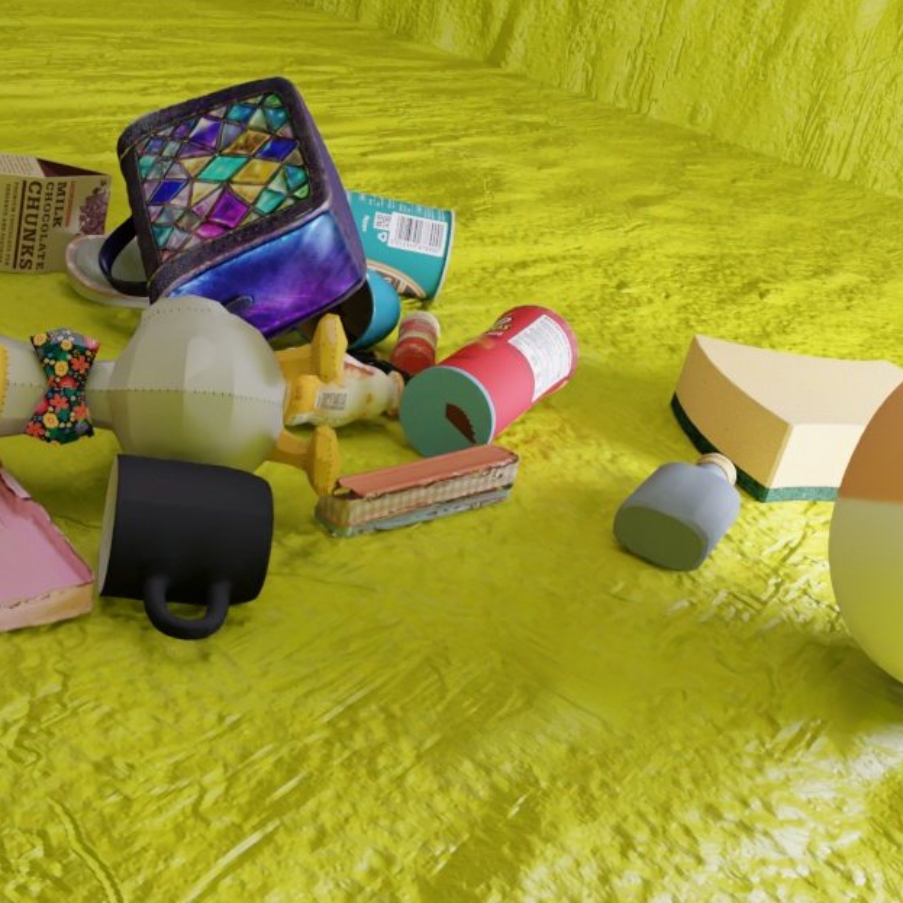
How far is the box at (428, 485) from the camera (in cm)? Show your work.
Opposite edges: (315, 515), (518, 468)
Actual size ≈ 15.4 cm
Size in the image = √((518 − 315)² + (515 − 468)²) = 208 px
Focal length ≈ 1330 px
Depth = focal length × actual size / size in the image = 1330 × 15.4 / 208 = 98.5 cm
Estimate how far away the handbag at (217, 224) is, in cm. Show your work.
Opposite edges: (100, 256), (364, 256)
Actual size ≈ 23.1 cm
Size in the image = 364 − 100 = 264 px
Depth = focal length × actual size / size in the image = 1330 × 23.1 / 264 = 116.4 cm
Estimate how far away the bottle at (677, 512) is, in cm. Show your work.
Opposite edges: (615, 513), (739, 512)
Actual size ≈ 9.7 cm
Size in the image = √((739 − 615)² + (513 − 512)²) = 124 px
Depth = focal length × actual size / size in the image = 1330 × 9.7 / 124 = 104.0 cm
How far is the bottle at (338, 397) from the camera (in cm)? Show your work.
Opposite edges: (290, 391), (402, 393)
Actual size ≈ 9.0 cm
Size in the image = √((402 − 290)² + (393 − 391)²) = 112 px
Depth = focal length × actual size / size in the image = 1330 × 9.0 / 112 = 106.9 cm
